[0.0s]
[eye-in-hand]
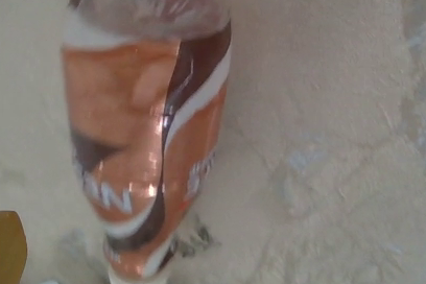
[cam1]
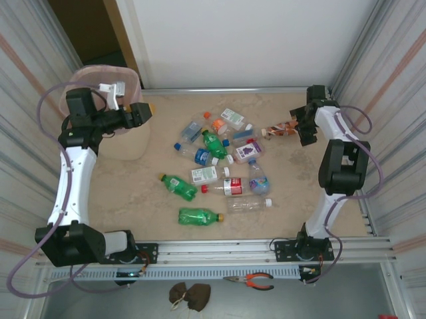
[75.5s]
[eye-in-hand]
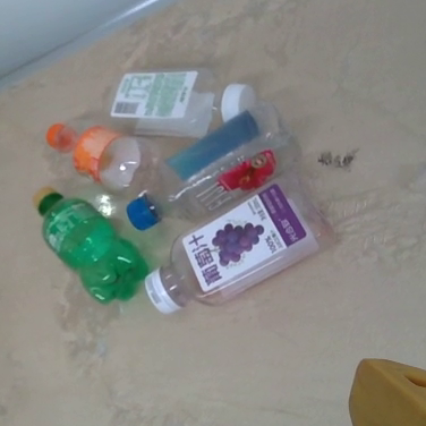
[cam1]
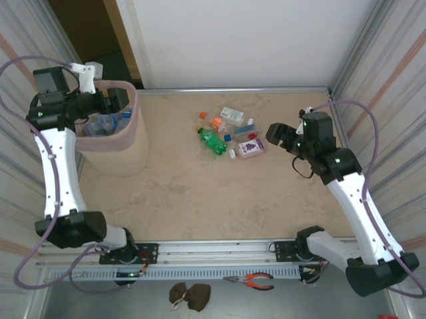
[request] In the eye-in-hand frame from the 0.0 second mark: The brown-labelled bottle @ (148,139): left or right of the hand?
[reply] left
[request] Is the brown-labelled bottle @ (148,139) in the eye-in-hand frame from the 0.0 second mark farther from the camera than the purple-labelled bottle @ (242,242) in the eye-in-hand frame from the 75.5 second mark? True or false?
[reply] False
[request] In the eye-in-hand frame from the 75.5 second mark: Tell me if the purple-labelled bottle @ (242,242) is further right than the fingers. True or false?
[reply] True
